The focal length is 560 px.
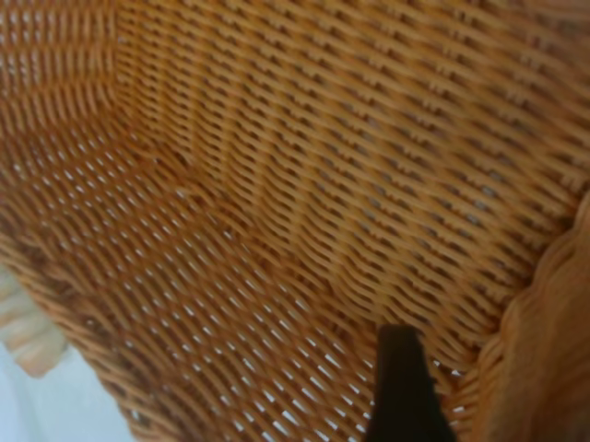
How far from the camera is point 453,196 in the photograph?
0.184 m

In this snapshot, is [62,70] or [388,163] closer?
[388,163]

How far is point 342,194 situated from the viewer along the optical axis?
21.2 centimetres

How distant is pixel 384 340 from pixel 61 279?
0.538 feet

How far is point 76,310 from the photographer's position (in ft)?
0.741

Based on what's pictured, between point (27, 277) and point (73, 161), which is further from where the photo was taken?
point (73, 161)

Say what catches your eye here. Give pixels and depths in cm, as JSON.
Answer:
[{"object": "woven wall", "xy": [277, 185], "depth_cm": 23.3}]

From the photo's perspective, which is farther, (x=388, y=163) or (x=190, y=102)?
(x=190, y=102)

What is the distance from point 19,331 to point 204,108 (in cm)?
29.1

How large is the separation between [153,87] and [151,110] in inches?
0.44

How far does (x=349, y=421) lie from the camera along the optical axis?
0.665 ft

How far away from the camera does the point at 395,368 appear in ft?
0.336

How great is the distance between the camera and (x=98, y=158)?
0.920 feet

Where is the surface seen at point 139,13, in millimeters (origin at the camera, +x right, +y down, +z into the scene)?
(-70, -98, 262)

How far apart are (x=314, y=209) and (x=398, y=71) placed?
64mm

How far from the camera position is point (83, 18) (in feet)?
0.886

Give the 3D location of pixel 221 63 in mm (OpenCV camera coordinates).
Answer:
(-29, -68, 236)

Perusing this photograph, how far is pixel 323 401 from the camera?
20.8cm
